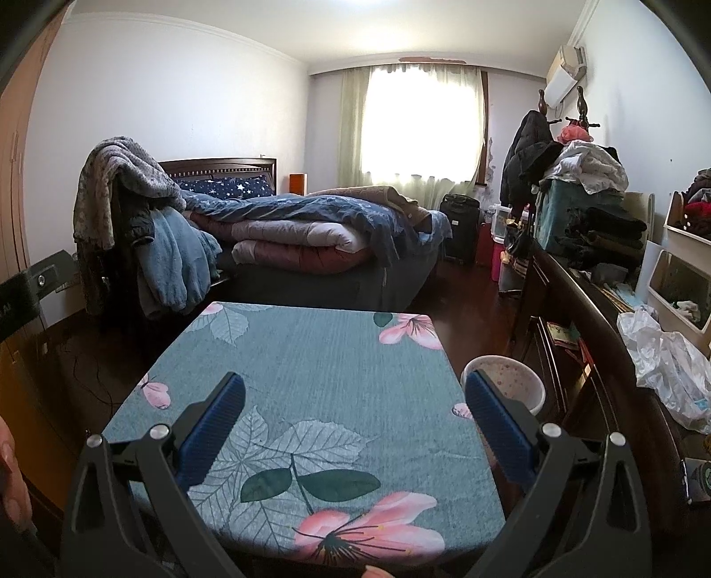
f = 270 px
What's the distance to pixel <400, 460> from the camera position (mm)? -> Approx. 302mm
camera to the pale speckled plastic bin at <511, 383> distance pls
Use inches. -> Approx. 24.9in
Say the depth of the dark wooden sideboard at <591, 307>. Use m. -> Approx. 0.503m
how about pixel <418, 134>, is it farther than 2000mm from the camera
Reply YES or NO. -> YES
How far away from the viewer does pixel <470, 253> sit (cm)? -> Approx. 283.3cm
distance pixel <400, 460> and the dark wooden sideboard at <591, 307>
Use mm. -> Approx. 604mm
